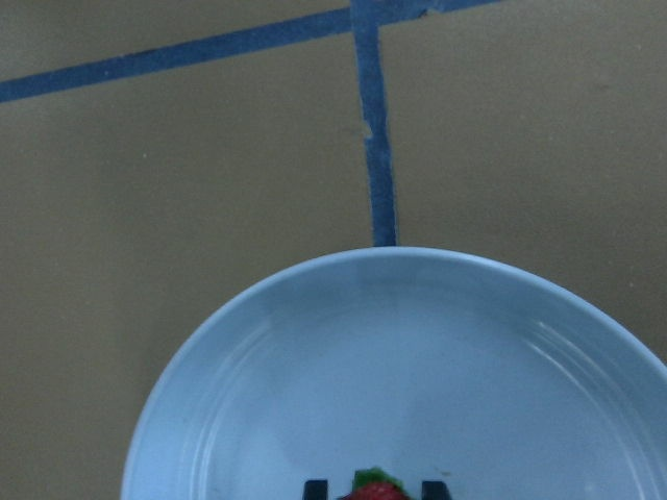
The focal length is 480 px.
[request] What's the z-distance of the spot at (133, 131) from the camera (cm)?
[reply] Maybe 20.4 centimetres.
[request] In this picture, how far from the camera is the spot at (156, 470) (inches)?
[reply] 7.1 inches or so.
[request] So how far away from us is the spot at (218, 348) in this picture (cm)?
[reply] Maybe 17.6 centimetres.
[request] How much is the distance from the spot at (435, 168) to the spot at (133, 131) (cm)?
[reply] They're about 12.7 centimetres apart.
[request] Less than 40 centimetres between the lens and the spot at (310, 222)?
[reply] Yes
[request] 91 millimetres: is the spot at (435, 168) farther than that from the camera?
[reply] Yes
